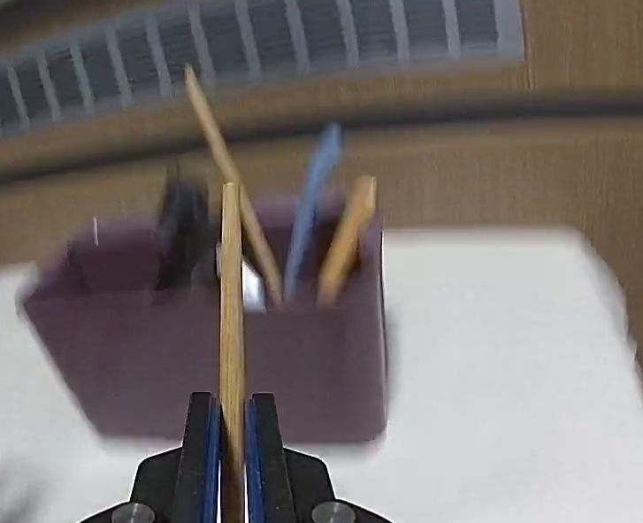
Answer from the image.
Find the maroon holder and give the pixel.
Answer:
(164, 367)
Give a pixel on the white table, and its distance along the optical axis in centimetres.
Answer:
(499, 360), 31.5cm
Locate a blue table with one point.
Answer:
no blue table in view
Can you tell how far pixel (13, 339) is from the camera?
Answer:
41.1cm
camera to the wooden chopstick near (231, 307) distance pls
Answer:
13.8cm
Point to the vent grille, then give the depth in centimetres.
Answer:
(233, 49), 38.6cm
